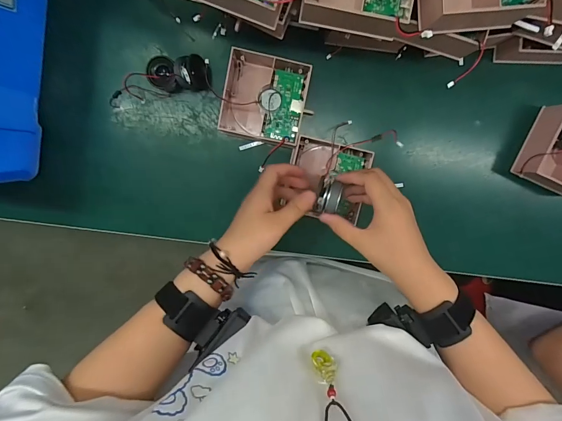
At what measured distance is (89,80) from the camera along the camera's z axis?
0.44 meters

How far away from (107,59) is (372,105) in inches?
14.55

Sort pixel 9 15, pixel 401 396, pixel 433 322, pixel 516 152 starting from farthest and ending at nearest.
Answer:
pixel 516 152, pixel 9 15, pixel 433 322, pixel 401 396

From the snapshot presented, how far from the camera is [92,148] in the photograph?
0.45 m

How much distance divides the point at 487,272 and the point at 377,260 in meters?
0.35

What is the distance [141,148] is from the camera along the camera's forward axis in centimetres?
45.5

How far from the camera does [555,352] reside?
0.49 meters

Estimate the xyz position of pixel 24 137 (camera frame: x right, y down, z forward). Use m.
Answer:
(-0.317, -0.090, 0.413)

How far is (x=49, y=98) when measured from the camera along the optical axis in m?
0.43

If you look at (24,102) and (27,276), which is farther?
(27,276)

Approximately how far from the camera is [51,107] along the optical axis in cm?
43.3

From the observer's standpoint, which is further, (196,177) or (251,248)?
(196,177)

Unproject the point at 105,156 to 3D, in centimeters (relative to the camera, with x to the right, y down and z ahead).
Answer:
(-24.2, -7.5, 45.9)

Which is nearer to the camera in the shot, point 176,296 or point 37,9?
point 176,296

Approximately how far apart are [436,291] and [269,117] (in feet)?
0.89

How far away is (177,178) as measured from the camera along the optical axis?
0.46m

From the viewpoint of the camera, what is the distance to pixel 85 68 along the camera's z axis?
1.425ft

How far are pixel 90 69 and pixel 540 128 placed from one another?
2.012 ft

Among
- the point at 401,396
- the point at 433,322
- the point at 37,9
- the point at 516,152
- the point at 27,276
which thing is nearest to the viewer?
the point at 401,396

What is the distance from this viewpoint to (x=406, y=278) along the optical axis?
1.007 ft

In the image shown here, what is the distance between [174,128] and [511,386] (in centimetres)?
46.2

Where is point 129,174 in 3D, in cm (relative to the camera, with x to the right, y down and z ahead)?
(-21.2, -5.1, 46.4)

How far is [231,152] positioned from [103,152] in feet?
0.58
